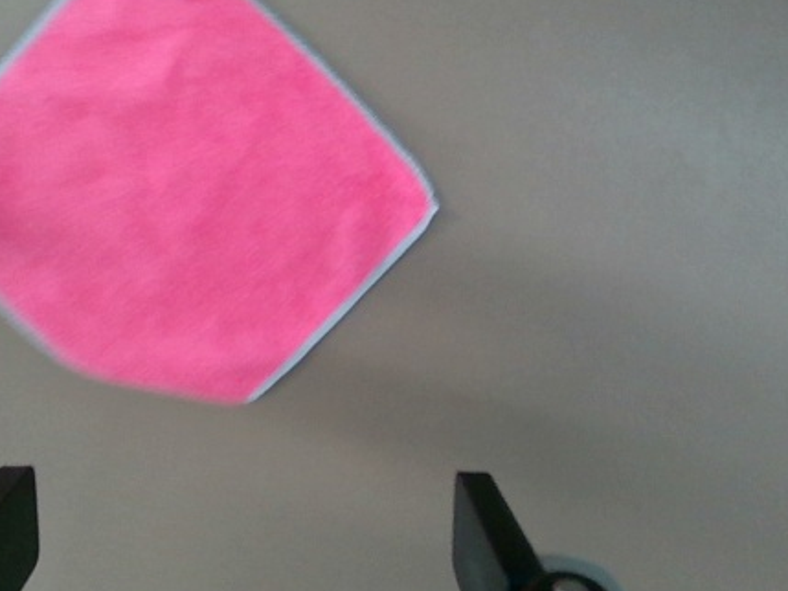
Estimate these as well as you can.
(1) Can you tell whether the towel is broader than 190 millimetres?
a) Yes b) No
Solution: a) Yes
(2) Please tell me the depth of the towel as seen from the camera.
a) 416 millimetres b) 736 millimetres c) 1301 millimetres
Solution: a) 416 millimetres
